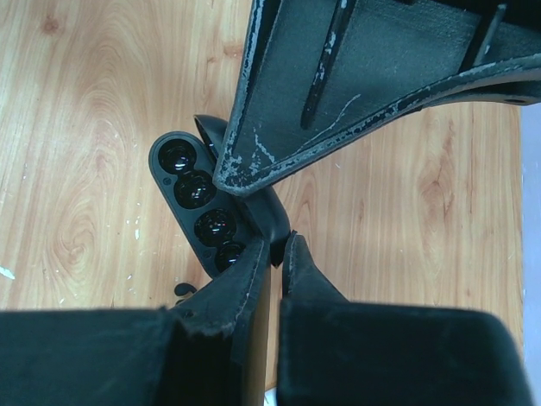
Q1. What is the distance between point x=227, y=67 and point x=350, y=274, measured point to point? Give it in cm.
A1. About 25.5 cm apart.

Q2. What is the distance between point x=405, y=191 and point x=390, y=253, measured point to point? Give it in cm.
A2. About 7.8 cm apart.

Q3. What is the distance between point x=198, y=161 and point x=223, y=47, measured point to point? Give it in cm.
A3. About 27.4 cm apart.

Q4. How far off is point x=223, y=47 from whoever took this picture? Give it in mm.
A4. 383 mm or so.

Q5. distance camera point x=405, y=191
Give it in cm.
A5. It's about 43.8 cm away.

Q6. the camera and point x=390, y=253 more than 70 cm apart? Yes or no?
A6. no

